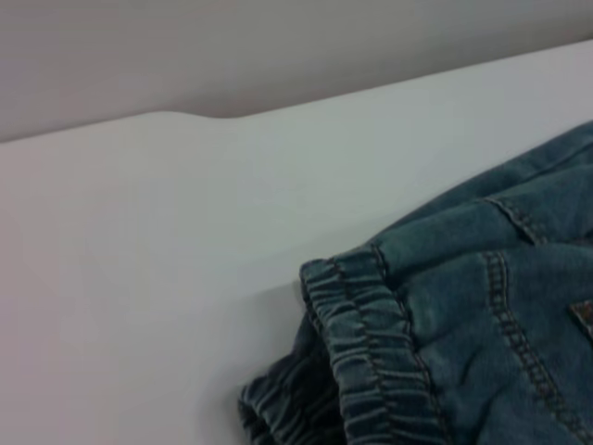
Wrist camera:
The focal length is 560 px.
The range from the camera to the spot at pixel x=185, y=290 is 0.319 m.
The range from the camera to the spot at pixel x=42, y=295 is 0.319 m.
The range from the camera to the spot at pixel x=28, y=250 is 0.339 m.
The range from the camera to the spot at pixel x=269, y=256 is 0.333 m.
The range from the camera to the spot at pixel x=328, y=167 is 0.378 m.
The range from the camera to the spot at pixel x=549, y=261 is 0.295 m.
